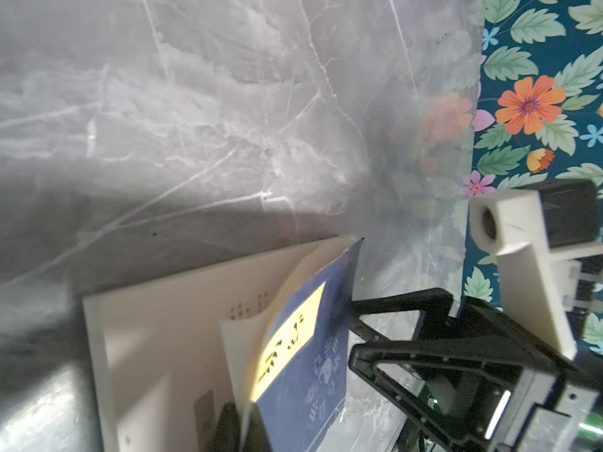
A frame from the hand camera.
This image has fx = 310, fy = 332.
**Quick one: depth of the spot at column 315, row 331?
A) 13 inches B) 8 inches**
B

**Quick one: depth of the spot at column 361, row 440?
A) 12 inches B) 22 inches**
A

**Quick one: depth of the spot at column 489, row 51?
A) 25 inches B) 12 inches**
A

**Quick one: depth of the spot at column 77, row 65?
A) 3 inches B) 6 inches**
A

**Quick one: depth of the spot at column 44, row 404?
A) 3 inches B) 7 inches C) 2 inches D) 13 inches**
A

